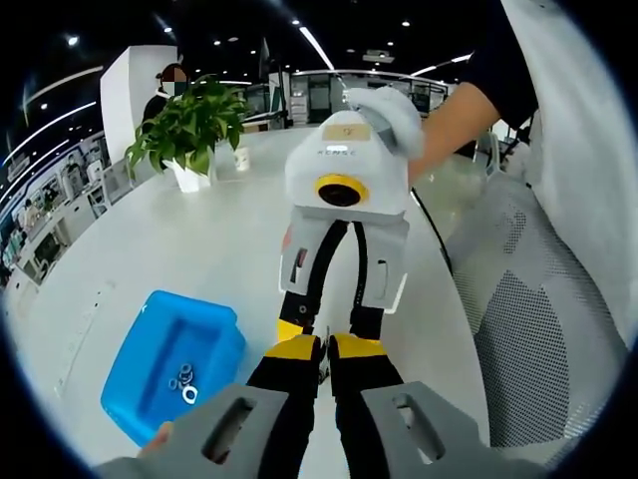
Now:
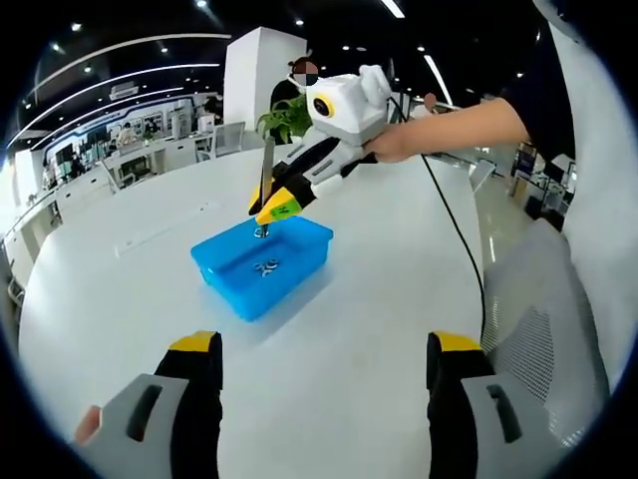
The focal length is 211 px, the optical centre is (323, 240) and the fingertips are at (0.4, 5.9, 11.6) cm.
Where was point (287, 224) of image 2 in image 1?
[177, 306]
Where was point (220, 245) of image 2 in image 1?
[125, 370]
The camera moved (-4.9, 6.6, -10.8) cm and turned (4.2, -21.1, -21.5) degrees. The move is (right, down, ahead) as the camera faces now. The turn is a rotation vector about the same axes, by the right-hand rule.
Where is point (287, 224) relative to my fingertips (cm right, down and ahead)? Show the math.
Match in image 1: (177, 306)
Lens distortion: noticeable, but triangulation still works here
With the camera's turn undone = (177, 306) rotated by (-4.2, 21.1, 21.5) degrees = (256, 274)
Shift in y = 274 - 224 = 50 px
Pixels from centre = 274 - 240 = 34 px
Depth = (focal length * move down - pixels from centre * move ahead) / shift = (211 * 6.6 - 34 * (-10.8)) / 50 = (1392.6 - (-367.2)) / 50 = 1759.8 / 50 = 35.2 cm
Right of the camera = (x - centre x) * depth / focal length = (287 - 323) * 35.2 / 211 = -6.0 cm
Down from the camera = (y - centre y) * depth / focal length = (224 - 240) * 35.2 / 211 = -2.7 cm
Offset = (right, down, depth) - fingertips = (-6.0, -2.7, 35.2) - (0.4, 5.9, 11.6) = (-6.4, -8.6, 23.6) cm
Would the fingertips close on that exact spot? no
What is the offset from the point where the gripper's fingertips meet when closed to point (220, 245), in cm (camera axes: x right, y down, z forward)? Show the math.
Match in image 1: (125, 370)
Lens distortion: too large to triangulate
Depth ~ 27.5 cm
Right of the camera ~ -14.6 cm
Down from the camera ~ 0.8 cm
Offset = (right, down, depth) - fingertips = (-14.6, 0.8, 27.5) - (0.4, 5.9, 11.6) = (-15.0, -5.1, 15.9) cm
Would the fingertips close on that exact spot? no
